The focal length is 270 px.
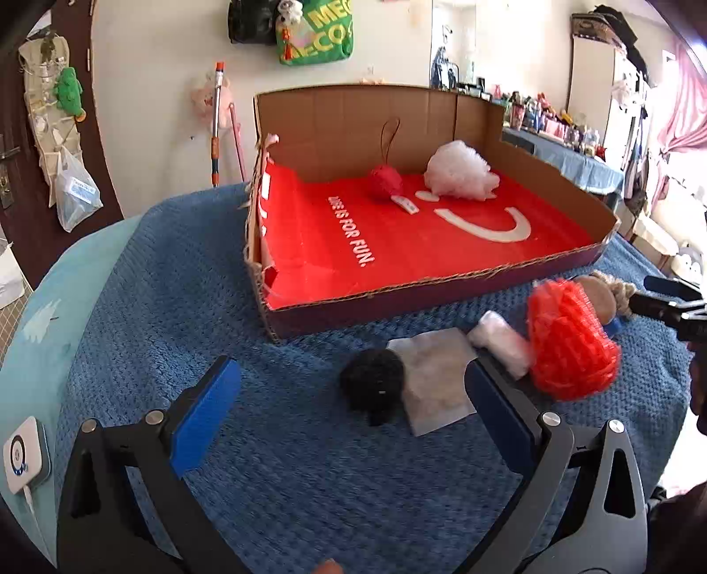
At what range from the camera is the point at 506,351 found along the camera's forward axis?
14.7 centimetres

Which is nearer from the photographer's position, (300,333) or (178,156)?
(300,333)

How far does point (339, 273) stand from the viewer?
212 mm

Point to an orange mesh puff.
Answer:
(568,340)

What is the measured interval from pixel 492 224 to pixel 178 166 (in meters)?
1.381

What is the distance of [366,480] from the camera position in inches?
4.16

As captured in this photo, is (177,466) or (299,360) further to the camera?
(299,360)

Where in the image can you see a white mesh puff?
(460, 172)

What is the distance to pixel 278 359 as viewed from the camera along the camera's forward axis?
0.510 ft

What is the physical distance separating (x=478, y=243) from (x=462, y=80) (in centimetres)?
149.2

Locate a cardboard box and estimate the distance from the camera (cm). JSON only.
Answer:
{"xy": [442, 289], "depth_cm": 16.2}

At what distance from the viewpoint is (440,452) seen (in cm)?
11.5

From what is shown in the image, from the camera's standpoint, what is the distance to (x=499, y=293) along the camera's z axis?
0.653ft

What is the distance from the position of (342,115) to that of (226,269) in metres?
0.243

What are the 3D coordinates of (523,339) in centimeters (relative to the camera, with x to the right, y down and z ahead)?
(11.4, 3.8, 15.1)

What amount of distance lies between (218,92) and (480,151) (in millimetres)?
1063

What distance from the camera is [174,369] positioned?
0.139 metres

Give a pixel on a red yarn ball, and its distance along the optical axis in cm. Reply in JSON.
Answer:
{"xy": [385, 182], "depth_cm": 29.5}

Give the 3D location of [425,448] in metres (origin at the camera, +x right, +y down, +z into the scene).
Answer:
(0.039, 0.086, 0.118)

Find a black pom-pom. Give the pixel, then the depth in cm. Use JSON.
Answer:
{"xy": [374, 382], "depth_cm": 11.7}

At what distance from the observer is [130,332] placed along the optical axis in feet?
0.530

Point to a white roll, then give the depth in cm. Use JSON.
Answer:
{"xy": [502, 342], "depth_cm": 15.1}

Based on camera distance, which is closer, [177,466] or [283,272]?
[177,466]
